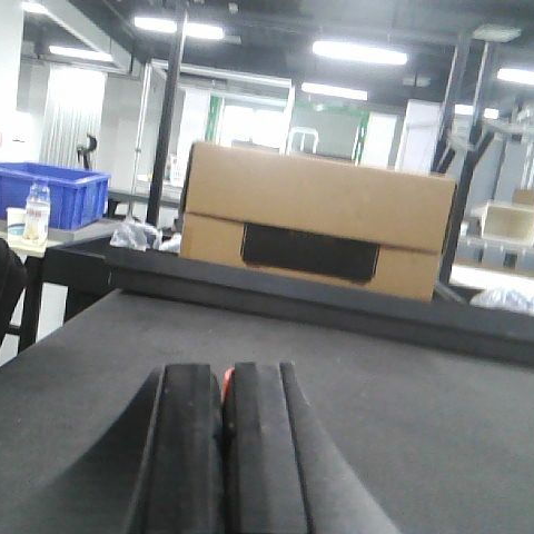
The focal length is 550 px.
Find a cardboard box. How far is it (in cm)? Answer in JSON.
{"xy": [328, 221], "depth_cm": 97.5}
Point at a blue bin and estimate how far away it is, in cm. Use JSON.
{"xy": [78, 191], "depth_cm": 158.9}
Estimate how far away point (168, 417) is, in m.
0.090
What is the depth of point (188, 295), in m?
1.009
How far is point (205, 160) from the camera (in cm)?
98.1
